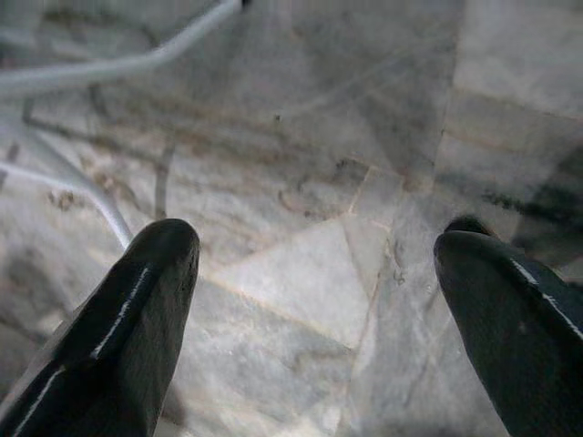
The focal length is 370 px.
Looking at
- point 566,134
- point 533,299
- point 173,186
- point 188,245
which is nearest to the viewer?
point 533,299

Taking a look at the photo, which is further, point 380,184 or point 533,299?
point 380,184

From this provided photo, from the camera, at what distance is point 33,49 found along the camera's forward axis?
2.644 ft

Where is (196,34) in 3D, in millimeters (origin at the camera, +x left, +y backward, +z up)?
(160, -603, 304)

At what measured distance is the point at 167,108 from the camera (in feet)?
2.290

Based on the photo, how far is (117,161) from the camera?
728 millimetres

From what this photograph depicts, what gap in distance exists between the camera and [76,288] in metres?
0.767

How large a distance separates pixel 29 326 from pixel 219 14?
0.773m

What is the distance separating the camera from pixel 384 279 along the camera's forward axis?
61.2cm

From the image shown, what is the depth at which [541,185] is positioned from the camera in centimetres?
56.5

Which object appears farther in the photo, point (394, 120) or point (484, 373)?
point (394, 120)

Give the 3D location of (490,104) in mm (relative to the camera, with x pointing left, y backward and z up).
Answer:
(-315, -578, 181)

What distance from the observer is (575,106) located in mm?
554

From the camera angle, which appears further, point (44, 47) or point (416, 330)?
point (44, 47)

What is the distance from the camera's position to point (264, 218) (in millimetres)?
658

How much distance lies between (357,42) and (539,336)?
2.111 feet

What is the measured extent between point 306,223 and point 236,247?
0.454 feet

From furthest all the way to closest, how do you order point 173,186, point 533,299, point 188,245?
point 173,186, point 188,245, point 533,299

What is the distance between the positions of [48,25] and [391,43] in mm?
742

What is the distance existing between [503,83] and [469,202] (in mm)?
196

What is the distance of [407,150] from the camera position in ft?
1.980

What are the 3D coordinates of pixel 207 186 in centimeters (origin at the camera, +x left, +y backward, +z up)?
(16.0, -68.2, 5.8)

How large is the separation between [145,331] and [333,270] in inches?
22.81
